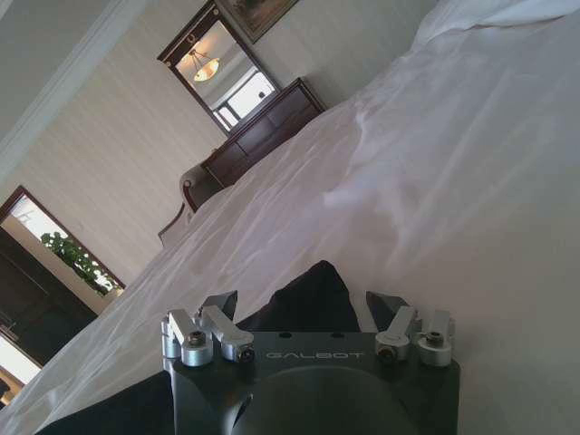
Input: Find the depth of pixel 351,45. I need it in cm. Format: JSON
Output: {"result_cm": 309.8}
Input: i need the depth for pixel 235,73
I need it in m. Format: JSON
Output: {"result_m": 3.287}
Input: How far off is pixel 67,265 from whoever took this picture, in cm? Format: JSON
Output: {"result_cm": 479.6}
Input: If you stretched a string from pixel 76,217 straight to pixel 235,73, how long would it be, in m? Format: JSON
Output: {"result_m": 2.503}
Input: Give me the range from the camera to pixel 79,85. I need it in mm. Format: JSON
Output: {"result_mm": 3517}
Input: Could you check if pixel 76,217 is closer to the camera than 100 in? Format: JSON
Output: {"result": false}
